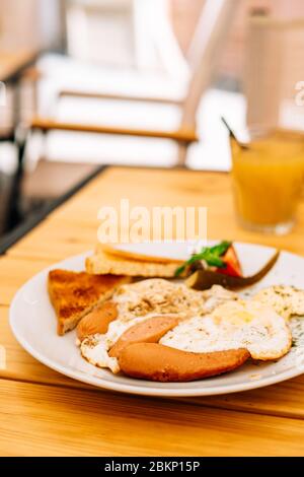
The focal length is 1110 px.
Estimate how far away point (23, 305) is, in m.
1.04
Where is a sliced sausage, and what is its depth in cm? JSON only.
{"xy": [176, 362], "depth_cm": 90.9}
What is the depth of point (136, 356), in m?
0.91
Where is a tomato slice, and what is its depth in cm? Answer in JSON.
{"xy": [231, 264], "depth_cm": 113.0}
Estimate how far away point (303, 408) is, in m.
0.93
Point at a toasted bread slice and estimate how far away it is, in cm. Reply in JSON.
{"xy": [129, 266], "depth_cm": 111.4}
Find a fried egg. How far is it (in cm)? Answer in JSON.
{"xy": [234, 331], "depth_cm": 94.9}
